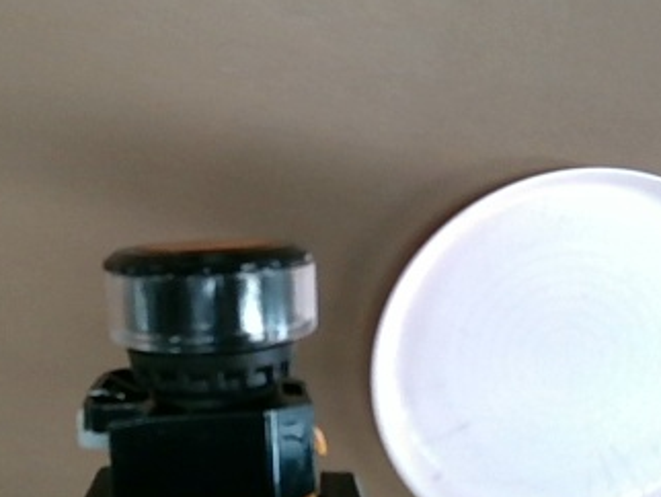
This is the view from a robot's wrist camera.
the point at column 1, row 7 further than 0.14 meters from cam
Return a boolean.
True
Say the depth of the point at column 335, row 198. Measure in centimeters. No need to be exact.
36 centimeters, roughly.
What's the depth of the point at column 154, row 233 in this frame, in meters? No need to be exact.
Maybe 0.36 meters.
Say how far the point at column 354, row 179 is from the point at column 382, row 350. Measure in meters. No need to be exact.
approx 0.08 meters
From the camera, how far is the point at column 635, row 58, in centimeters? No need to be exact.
Roughly 35 centimeters.
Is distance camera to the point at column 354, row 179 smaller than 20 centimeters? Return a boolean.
False
